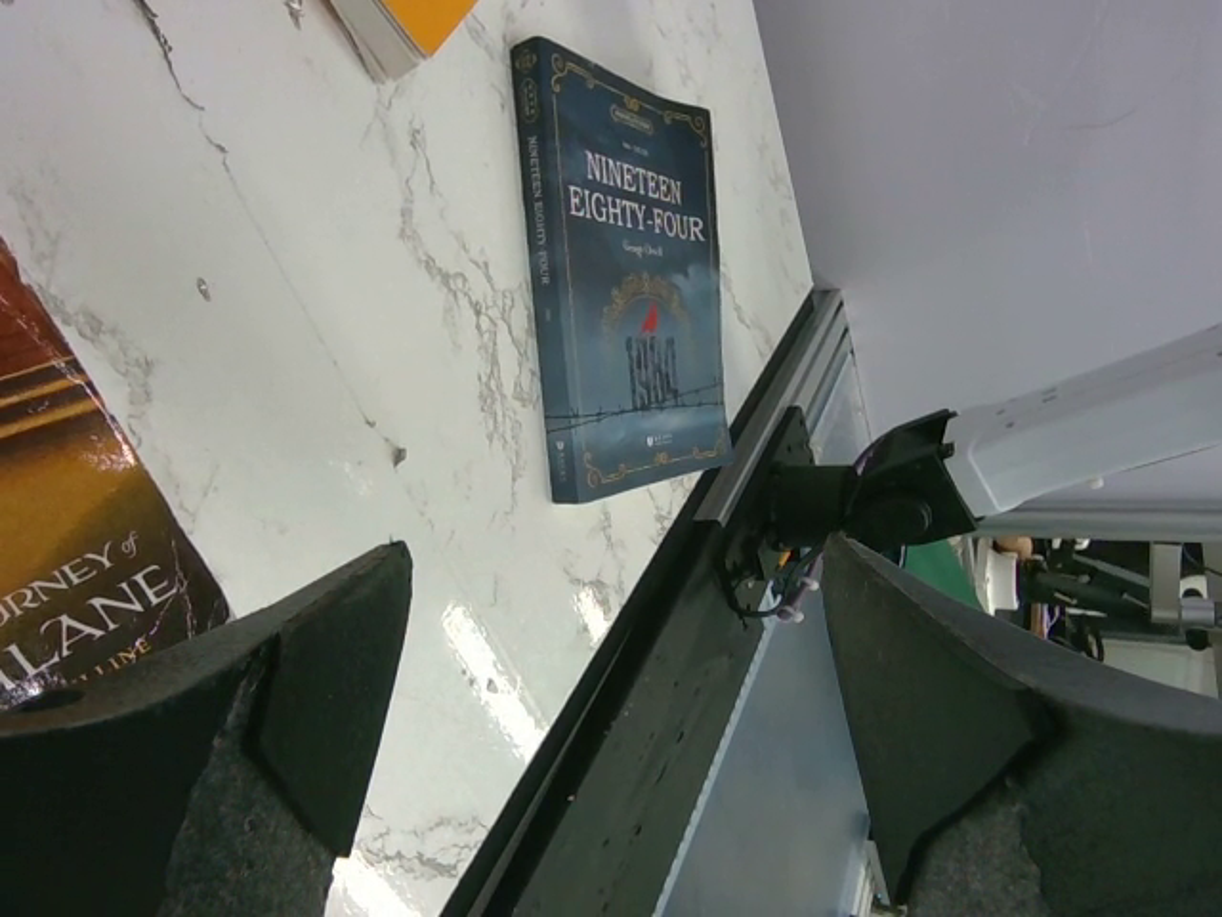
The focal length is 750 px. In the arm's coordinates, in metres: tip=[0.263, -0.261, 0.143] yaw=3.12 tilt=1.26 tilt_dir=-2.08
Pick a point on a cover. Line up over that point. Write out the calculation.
Cover: pixel (617, 157)
Going straight down, the gripper lands at: (241, 554)
Offset right in the picture ≈ 0.171 m
Offset up in the picture ≈ 0.199 m
Picture right, in the arm's axes = (cos(yaw), sin(yaw)) = (cos(3.12), sin(3.12)) = (-1.000, 0.022)
Picture up, in the arm's axes = (-sin(yaw), cos(yaw)) = (-0.022, -1.000)
Move = offset right × picture right + offset up × picture up = 0.171 × (-1.000, 0.022) + 0.199 × (-0.022, -1.000) = (-0.175, -0.195) m
Goal = tip + move = (0.263, -0.261) + (-0.175, -0.195) = (0.088, -0.456) m
Distance to move = √((-0.175)² + (-0.195)²) = 0.262 m
Lined up before moving (within 0.02 m)? 0.262 ≥ 0.02, so no
